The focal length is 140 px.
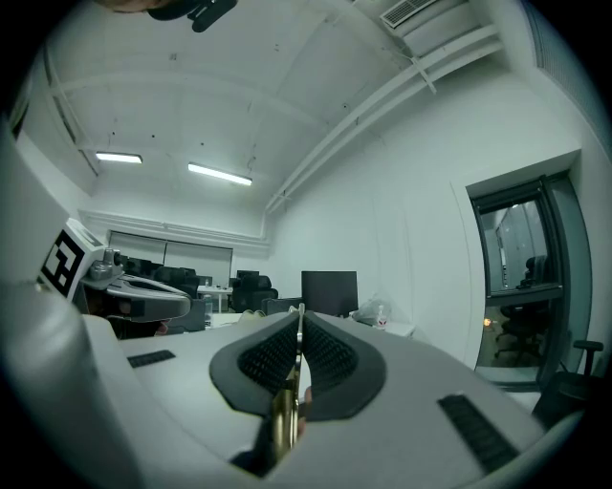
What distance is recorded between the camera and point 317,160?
6.976 ft

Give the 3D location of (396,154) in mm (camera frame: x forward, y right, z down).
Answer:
(1298, 983, -968)

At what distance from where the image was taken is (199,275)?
3.144 meters

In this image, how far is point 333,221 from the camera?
2.082 meters

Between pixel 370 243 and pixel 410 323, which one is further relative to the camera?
pixel 370 243

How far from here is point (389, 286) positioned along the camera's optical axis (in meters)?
1.237

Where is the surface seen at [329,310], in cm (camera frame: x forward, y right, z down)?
(105.9, 17.4, 54.4)

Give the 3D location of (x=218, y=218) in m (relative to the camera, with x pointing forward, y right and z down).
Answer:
(3.383, -2.310, -0.612)

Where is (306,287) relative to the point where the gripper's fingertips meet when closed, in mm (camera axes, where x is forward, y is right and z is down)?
(886, 1, 275)

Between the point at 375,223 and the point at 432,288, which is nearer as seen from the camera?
the point at 432,288

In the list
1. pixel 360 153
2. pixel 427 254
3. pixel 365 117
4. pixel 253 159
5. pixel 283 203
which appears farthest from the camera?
pixel 283 203

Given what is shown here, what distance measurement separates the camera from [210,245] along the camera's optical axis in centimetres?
352.6

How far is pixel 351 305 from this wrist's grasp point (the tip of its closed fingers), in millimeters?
1284

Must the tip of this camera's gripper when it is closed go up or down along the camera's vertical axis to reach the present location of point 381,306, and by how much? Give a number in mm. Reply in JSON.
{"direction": "down", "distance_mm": 387}

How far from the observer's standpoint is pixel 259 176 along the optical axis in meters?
3.180

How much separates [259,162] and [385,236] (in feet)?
9.400

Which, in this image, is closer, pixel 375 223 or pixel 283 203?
pixel 375 223

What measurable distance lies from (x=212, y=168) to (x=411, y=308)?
338.4cm

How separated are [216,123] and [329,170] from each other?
7.178 feet

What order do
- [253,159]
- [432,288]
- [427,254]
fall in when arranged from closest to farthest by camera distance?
[432,288]
[427,254]
[253,159]

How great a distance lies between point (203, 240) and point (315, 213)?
2993mm

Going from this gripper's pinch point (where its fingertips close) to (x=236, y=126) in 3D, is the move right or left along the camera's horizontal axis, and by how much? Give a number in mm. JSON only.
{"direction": "left", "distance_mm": 1224}

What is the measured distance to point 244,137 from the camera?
2193mm

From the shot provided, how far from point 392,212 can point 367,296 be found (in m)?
0.917

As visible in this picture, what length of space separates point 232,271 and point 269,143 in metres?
3.284

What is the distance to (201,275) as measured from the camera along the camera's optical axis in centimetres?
329.4

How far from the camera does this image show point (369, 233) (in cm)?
153.0
